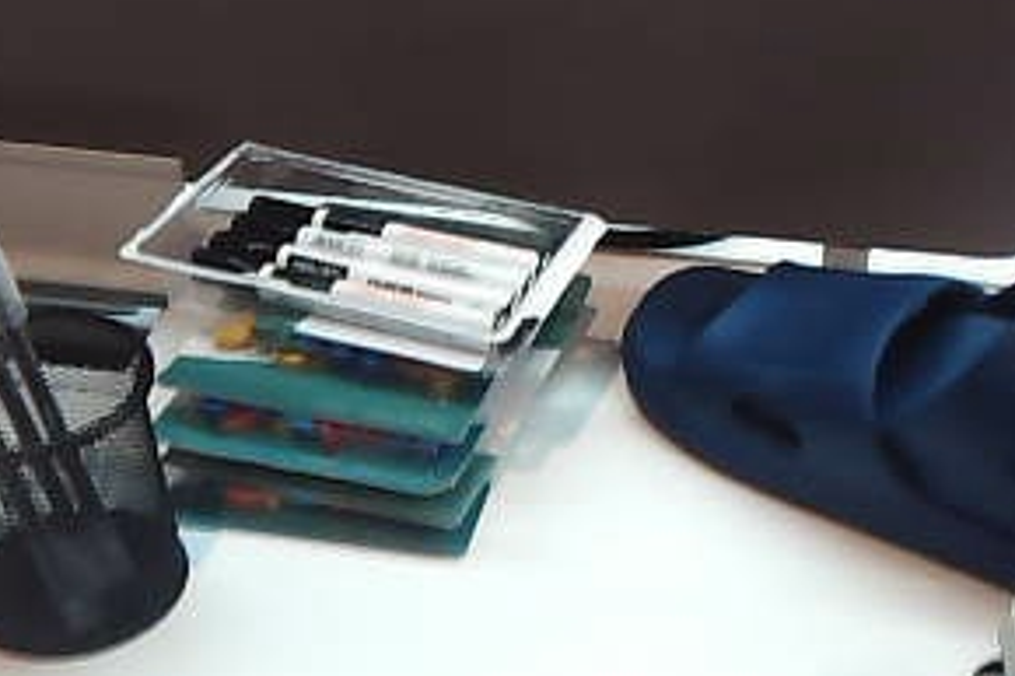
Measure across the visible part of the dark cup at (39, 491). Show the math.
True span ~ 10.8 cm
Edge pixels: (7, 360), (78, 652)
Apparent span = sqrt((78 - 7)**2 + (652 - 360)**2) = 301 px
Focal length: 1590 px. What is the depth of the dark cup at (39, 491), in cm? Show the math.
Distance = focal length * true span / apparent span = 1590 * 10.8 / 301 = 57.0 cm
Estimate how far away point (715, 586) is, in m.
0.63
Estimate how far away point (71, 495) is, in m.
0.55
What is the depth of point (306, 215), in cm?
68.3
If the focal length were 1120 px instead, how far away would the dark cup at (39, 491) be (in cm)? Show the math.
Distance = focal length * true span / apparent span = 1120 * 10.8 / 301 = 40.2 cm
